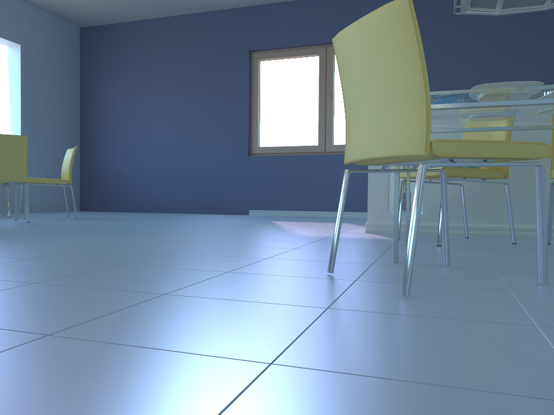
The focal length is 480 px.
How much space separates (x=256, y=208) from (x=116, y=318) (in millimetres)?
4845

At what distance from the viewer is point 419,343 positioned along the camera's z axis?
76 centimetres

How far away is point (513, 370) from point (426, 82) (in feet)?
2.29

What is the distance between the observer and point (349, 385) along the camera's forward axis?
0.59 meters

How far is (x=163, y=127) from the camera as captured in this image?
6138 millimetres

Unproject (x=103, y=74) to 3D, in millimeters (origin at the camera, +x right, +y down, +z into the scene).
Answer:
(-2327, -1777, 6419)

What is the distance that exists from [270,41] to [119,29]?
215 centimetres

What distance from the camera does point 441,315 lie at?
37.3 inches

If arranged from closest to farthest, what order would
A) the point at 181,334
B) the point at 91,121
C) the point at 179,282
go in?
the point at 181,334 < the point at 179,282 < the point at 91,121

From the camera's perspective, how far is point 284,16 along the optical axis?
5.59 meters

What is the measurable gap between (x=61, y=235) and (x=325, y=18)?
400cm

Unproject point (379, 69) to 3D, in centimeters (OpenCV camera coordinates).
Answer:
(26, -35, 122)

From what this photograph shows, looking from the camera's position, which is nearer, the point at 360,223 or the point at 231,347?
the point at 231,347

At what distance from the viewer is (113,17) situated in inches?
241

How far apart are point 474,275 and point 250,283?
0.68 metres

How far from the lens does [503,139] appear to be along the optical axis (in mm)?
2418

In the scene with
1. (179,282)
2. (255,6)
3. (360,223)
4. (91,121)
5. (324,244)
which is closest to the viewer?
(179,282)

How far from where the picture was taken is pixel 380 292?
3.83ft

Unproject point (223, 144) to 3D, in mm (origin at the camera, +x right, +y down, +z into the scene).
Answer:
(-659, -771, 5870)

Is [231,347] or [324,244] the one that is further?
[324,244]

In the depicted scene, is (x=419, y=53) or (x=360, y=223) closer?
(x=419, y=53)

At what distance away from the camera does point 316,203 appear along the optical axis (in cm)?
551

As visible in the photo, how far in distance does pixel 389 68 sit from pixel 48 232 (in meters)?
2.42
